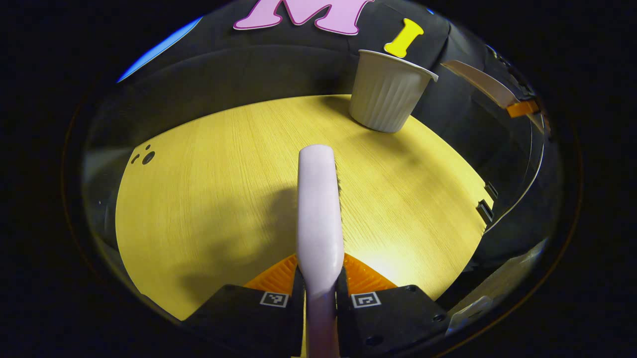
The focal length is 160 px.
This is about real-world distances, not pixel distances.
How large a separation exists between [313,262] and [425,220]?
9.96 inches

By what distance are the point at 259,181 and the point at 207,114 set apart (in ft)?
1.02

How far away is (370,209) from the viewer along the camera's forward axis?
24.3 cm

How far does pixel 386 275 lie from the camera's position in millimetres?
178

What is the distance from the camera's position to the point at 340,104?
463mm

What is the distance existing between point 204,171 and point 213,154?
0.05m

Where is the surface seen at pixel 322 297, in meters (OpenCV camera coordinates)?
(0.003, 0.094, 0.087)

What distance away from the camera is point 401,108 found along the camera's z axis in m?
0.32

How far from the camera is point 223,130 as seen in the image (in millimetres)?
308

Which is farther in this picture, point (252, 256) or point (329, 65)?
point (329, 65)

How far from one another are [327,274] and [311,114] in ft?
1.35

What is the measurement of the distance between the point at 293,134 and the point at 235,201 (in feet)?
0.66

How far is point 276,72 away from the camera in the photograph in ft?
1.02

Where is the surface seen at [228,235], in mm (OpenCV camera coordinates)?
(-122, 82, 181)

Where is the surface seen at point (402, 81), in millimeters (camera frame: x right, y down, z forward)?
(187, -254, 247)

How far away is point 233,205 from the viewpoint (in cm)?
21.0

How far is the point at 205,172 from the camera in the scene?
23.4cm

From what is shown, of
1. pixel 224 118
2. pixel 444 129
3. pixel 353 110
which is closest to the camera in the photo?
pixel 224 118

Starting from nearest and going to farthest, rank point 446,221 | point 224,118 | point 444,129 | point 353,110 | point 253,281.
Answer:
point 253,281, point 446,221, point 224,118, point 353,110, point 444,129

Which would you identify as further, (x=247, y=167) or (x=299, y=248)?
(x=247, y=167)

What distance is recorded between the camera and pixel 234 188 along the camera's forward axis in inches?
8.95

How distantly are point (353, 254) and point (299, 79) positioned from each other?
0.49 m

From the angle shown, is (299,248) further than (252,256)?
No
